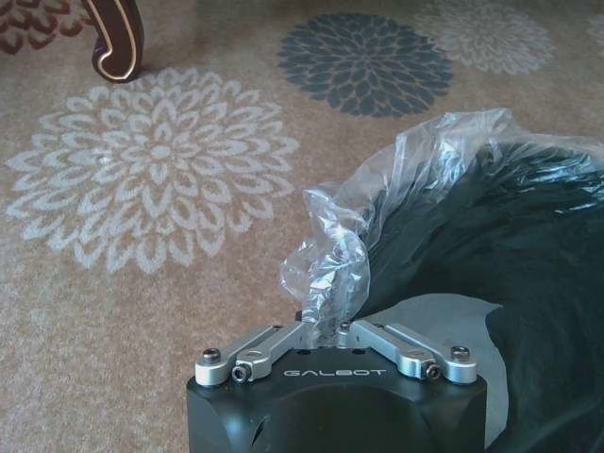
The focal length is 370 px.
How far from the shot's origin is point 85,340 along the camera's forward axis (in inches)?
17.52

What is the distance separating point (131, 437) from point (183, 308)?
15.0 cm

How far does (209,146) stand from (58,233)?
0.259 m

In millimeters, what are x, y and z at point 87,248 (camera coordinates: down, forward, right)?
(23, 510, -298)

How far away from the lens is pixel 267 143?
0.642 m

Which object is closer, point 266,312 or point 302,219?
point 266,312

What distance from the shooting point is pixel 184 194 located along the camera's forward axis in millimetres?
571

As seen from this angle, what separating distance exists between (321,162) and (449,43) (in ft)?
1.634

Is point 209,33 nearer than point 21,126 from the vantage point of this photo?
No

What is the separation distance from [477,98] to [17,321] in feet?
2.803

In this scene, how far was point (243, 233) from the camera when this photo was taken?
542mm

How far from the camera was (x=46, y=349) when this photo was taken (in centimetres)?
43.6

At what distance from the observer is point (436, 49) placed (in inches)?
32.96

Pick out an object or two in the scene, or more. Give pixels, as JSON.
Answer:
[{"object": "clear bag", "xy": [326, 274]}, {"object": "bin", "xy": [510, 282]}]

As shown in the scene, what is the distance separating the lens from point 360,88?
74.2cm

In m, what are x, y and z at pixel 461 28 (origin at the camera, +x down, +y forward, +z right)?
(-0.493, 0.895, 0.384)

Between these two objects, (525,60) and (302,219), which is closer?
(302,219)

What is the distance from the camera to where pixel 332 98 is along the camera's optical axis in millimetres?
720
